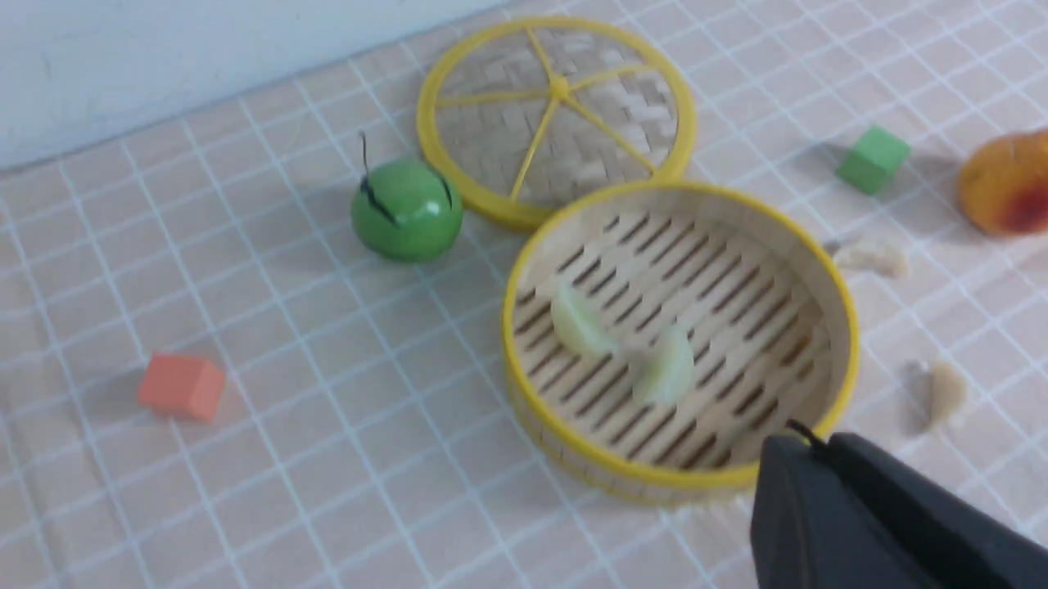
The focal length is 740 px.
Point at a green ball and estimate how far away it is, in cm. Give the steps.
Position in the image: (405, 211)
Edges: (360, 187), (456, 235)
Apparent size = √((456 − 360)² + (235 − 187)²) = 107 px
Physical size ≈ 7.2 cm
Distance from the camera = focal length × physical size ÷ apparent size = 740 × 7.2 ÷ 107 = 49.8 cm
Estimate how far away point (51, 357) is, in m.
0.508
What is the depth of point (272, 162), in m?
0.586
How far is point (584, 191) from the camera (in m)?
0.546
